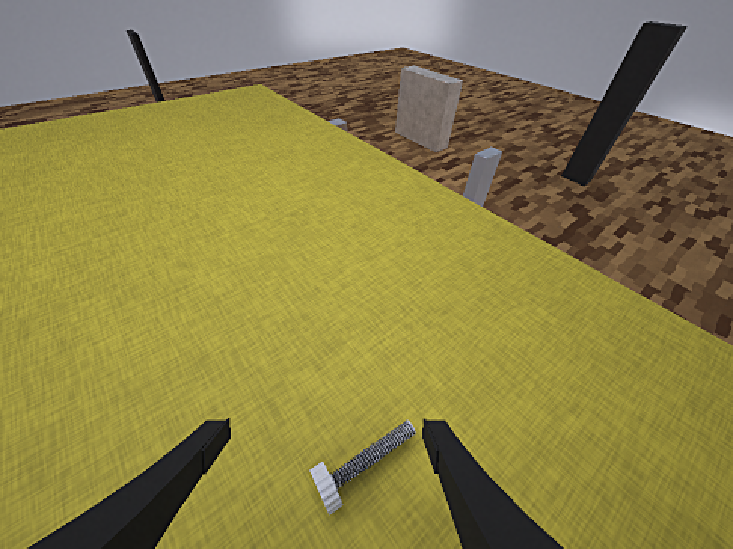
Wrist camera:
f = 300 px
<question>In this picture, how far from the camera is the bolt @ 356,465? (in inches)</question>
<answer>5.4 in</answer>
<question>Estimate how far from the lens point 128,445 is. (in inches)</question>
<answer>5.9 in</answer>
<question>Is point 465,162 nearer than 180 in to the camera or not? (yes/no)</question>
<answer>yes</answer>
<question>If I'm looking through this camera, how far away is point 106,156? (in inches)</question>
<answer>14.1 in</answer>
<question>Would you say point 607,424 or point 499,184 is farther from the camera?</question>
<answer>point 499,184</answer>
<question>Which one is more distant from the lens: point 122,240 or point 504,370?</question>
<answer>point 122,240</answer>
